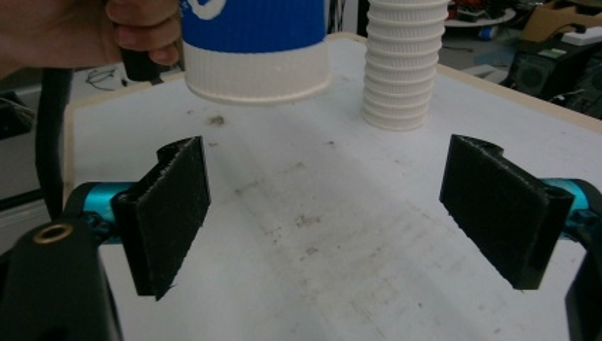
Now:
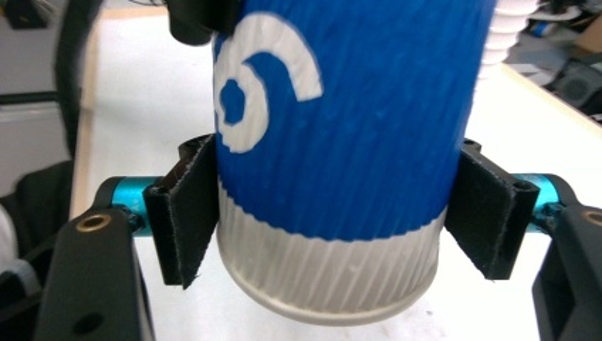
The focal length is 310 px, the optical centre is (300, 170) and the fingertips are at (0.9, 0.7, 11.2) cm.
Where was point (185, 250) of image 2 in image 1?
[157, 260]
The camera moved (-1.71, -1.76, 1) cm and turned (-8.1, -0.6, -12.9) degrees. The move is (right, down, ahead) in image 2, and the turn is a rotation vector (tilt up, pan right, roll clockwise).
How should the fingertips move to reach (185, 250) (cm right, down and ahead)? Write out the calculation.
In image 1: (157, 260)
Lens distortion: small
Without the rotation = (157, 260) rotated by (8.1, 0.6, 12.9) degrees = (153, 182)
Parallax in y = 182 − 250 = -68 px
Pixels from centre = 182 − 170 = 12 px
Depth = (focal length × move down − pixels from centre × move ahead) / parallax = (310 × (-1.76) − 12 × 1) / (-68) = (-545.6 − 12) / (-68) = -557.6 / (-68) = 8.2 cm
Right of the camera = (x − centre x) × depth / focal length = (185 − 300) × 8.2 / 310 = -3.0 cm
Down from the camera = (y − centre y) × depth / focal length = (250 − 170) × 8.2 / 310 = 2.1 cm
Offset = (right, down, depth) − fingertips = (-3.0, 2.1, 8.2) − (0.9, 0.7, 11.2) = (-3.9, 1.4, -3.0) cm
If I closed now, would that point be between the fingertips? maybe
